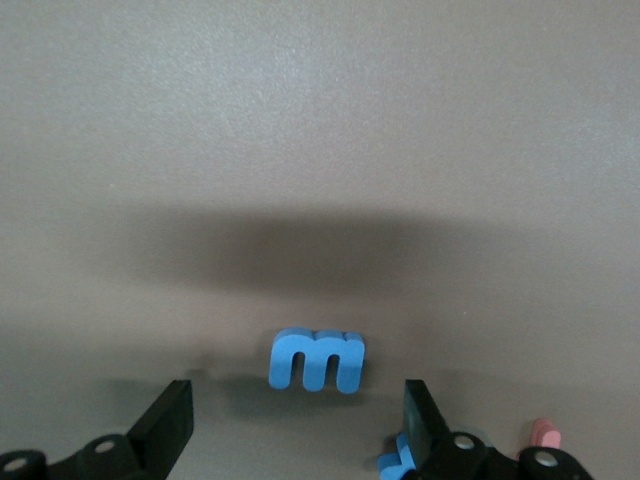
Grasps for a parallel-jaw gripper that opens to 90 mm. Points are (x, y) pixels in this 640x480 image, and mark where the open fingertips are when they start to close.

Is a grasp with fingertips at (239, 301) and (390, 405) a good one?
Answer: Yes

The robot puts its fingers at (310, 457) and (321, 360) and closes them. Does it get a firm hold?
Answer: No

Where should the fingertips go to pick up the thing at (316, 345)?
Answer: [[312, 406], [319, 302]]

